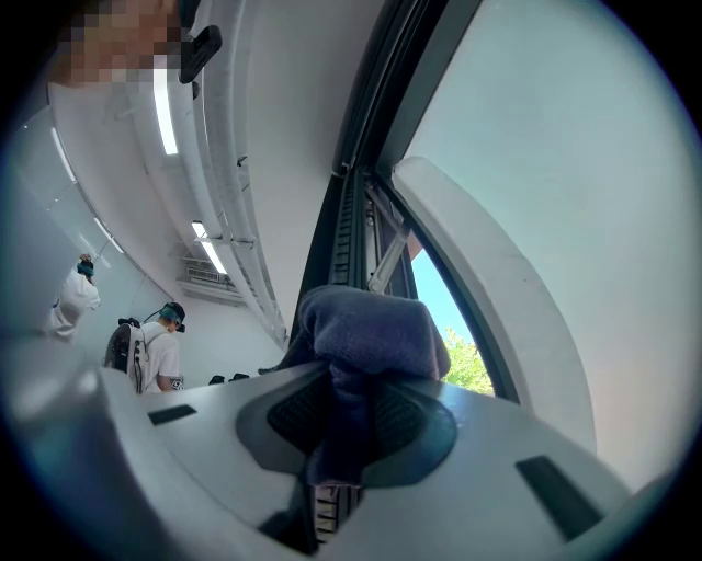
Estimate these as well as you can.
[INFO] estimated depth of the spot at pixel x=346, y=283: 159 millimetres
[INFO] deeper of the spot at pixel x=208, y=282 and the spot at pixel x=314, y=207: the spot at pixel x=208, y=282
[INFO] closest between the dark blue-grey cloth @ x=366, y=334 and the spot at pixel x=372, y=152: the dark blue-grey cloth @ x=366, y=334
